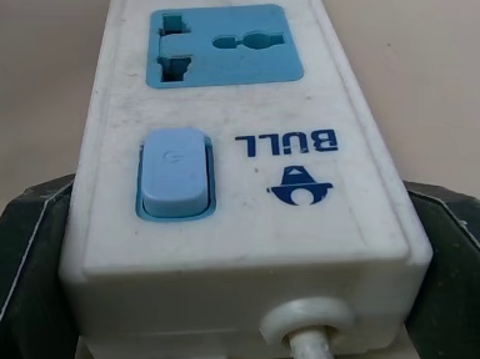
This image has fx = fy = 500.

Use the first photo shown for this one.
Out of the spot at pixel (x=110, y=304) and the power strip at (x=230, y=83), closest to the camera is the spot at pixel (x=110, y=304).
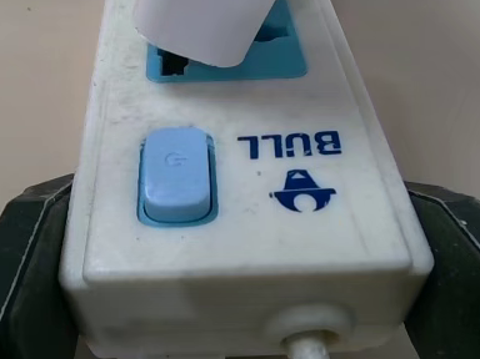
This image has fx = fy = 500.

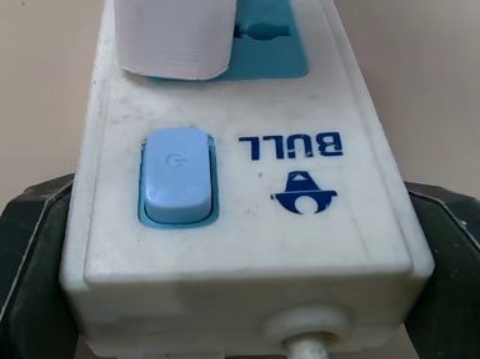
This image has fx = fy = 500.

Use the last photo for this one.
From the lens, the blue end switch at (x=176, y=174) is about 7.6 centimeters away.
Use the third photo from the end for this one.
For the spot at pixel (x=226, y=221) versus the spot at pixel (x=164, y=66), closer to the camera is the spot at pixel (x=226, y=221).
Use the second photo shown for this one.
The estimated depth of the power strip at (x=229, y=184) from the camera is 8.0 centimeters.
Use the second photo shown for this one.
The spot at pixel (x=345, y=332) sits 8.2 centimeters from the camera.
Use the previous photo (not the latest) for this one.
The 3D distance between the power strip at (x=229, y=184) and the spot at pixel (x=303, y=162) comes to 1.3 centimeters.
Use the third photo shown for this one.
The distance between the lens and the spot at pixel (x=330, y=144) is 8.5 centimeters.
